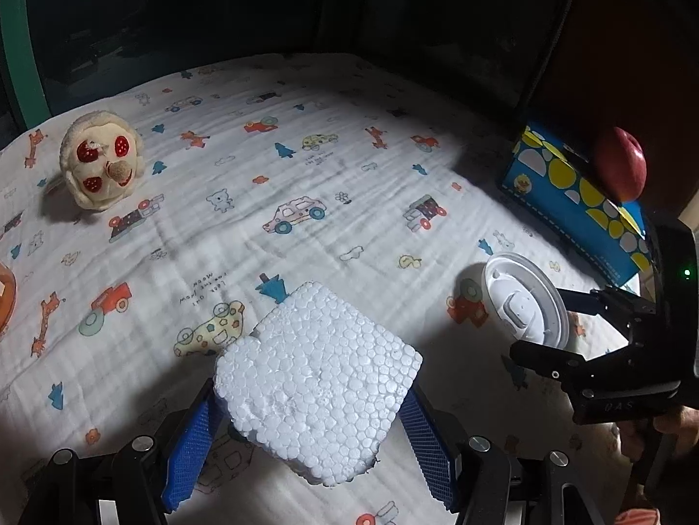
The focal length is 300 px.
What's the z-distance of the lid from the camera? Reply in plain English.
Its depth is about 8.1in.
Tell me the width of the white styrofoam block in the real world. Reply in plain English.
About 2.3in across.
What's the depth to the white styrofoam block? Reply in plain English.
That's 3.9in.
